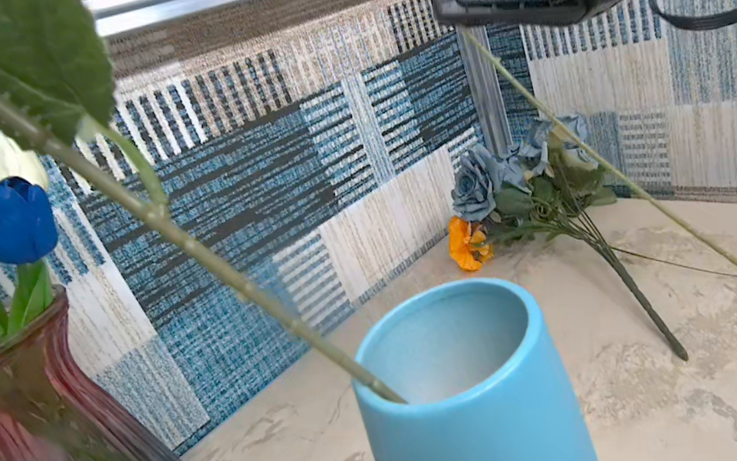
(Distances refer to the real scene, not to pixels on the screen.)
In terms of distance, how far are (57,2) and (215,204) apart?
0.512m

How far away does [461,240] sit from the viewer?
25.73 inches

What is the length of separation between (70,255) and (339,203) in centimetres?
29.3

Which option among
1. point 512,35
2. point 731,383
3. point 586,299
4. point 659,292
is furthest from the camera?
point 512,35

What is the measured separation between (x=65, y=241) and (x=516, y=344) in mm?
481

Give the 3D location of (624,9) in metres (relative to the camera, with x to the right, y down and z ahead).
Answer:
(0.328, -0.265, 0.619)

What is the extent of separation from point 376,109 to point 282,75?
140mm

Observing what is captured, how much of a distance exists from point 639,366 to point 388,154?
447 millimetres

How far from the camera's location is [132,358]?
0.581 metres

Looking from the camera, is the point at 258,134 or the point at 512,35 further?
the point at 512,35

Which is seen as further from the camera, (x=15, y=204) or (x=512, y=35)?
(x=512, y=35)

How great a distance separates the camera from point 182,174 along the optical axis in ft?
1.965

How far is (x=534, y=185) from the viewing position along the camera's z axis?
629 millimetres

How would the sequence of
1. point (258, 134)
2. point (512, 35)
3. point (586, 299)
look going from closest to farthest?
point (586, 299) < point (258, 134) < point (512, 35)

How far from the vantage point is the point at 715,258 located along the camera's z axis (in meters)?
0.489

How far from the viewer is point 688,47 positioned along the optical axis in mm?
580

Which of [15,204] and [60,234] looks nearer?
[15,204]

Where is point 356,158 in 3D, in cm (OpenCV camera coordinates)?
(-1.0, -9.1, 72.4)

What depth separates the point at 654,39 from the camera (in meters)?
0.608

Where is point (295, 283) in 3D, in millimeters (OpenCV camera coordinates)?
(-85, 61, 681)

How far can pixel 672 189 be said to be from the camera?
0.678 metres

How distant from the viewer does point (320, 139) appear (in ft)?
2.268

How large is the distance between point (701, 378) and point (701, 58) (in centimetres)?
39.3
